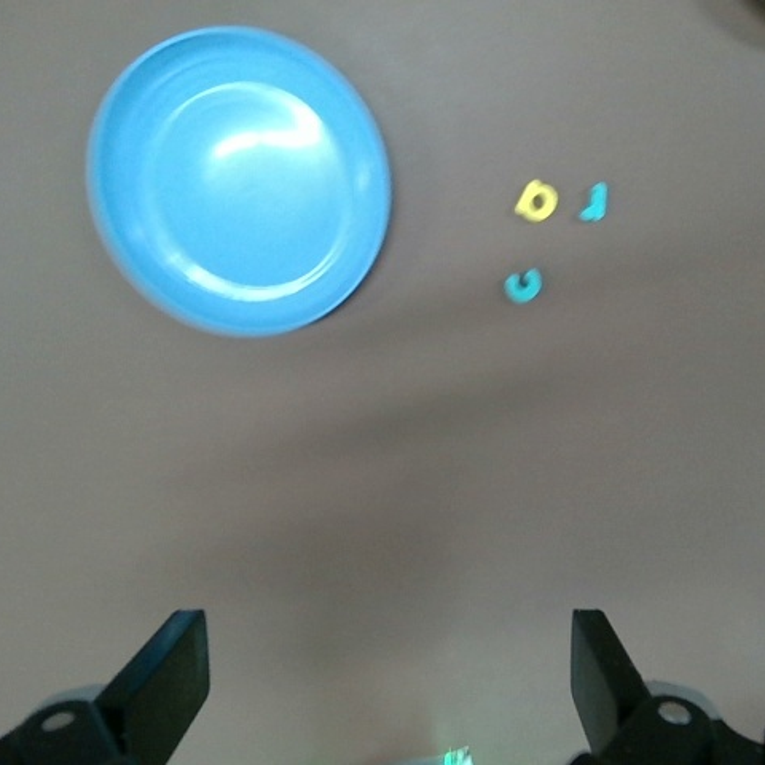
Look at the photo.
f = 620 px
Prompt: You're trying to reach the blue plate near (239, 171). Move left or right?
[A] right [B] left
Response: B

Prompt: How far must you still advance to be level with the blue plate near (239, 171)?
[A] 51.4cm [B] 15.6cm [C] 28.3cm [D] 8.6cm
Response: C

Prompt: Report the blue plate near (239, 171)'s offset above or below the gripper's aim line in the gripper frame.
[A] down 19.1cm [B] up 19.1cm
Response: B

